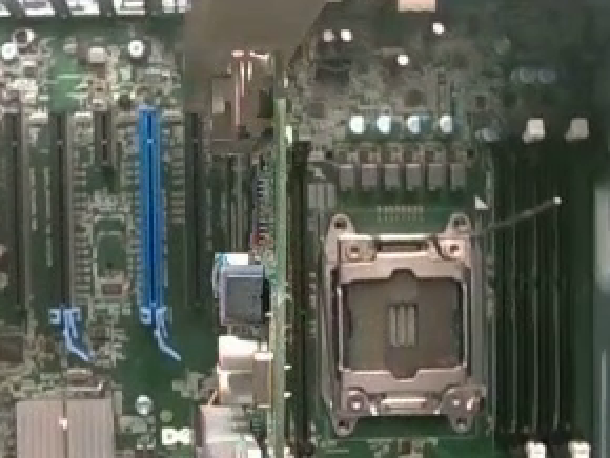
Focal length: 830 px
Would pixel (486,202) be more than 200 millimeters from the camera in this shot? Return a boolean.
true
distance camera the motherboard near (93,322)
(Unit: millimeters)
374 millimeters
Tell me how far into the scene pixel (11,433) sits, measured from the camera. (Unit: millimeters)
364 millimeters
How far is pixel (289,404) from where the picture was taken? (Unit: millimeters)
382 millimeters
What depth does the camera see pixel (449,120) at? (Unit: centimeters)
39.7 centimeters
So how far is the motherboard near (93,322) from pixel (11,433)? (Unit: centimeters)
6.5 centimeters
